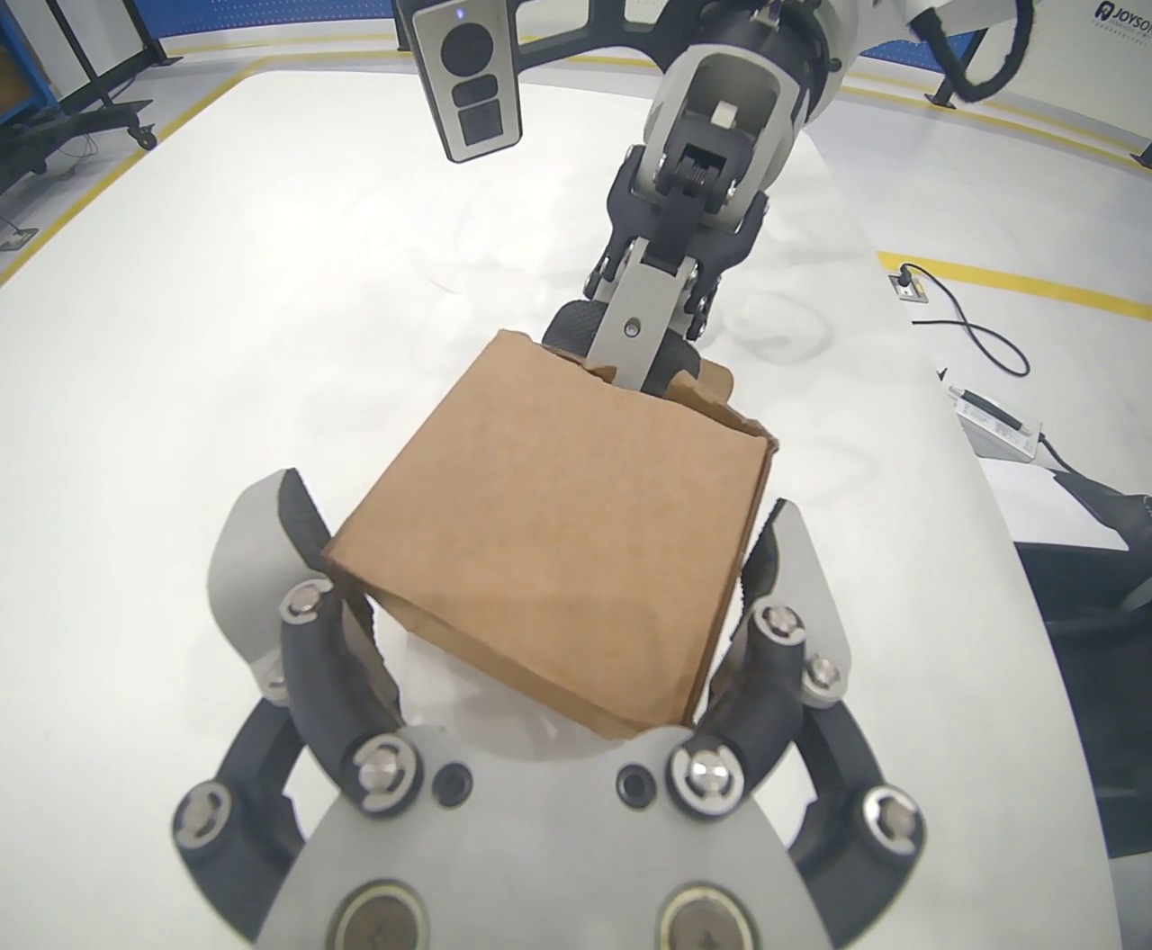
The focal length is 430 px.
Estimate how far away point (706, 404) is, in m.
0.125
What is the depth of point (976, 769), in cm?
14.3
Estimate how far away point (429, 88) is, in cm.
14.7
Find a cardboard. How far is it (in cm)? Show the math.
Location: (562, 529)
Edges: (416, 433), (729, 600)
Size in the image = sqrt((729 - 416)^2 + (600 - 433)^2) = 355 px
Actual size: about 8.1 cm
Distance = focal length * actual size / size in the image = 430 * 8.1 / 355 = 9.8 cm
